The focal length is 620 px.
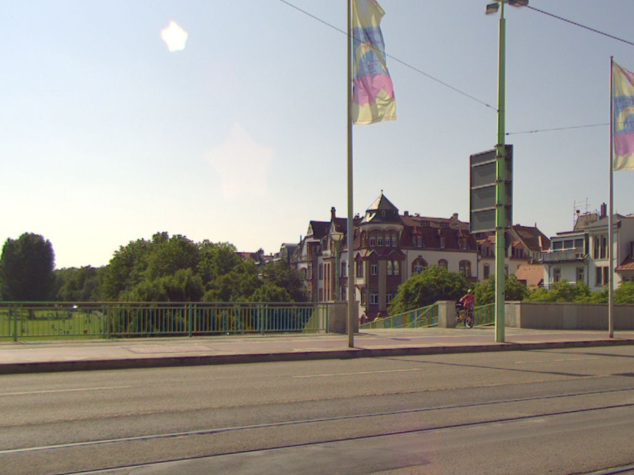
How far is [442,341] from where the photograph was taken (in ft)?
58.5

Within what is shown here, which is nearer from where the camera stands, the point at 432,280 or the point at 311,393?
the point at 311,393

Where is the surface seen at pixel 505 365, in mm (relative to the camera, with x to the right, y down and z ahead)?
(3982, 2585, 12778)

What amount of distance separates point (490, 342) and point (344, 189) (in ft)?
21.0

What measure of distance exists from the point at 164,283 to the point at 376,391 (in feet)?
114

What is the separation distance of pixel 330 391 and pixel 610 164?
18.3 m

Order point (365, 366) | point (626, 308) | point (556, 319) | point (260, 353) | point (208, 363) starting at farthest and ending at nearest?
point (626, 308) → point (556, 319) → point (260, 353) → point (208, 363) → point (365, 366)

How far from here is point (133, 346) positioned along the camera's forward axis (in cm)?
1500

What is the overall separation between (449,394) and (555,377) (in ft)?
8.88

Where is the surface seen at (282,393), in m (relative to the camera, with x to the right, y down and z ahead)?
(-0.52, 2.26, 9.32)

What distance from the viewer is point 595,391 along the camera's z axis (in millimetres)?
8860

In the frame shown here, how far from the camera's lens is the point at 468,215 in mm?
21346

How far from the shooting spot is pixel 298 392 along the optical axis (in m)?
9.12

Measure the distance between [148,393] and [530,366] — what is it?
25.2 ft

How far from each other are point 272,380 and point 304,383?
0.57 meters

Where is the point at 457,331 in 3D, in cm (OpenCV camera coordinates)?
(483, 311, 2102)

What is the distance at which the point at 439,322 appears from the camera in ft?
85.6

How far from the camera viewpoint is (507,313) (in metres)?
26.5

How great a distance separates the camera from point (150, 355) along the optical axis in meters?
13.9

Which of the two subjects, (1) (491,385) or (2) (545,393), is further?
(1) (491,385)

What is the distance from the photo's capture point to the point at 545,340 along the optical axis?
19.8 meters

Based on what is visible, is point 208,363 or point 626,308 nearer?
point 208,363

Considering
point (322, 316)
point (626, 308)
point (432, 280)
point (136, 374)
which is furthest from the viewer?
point (432, 280)
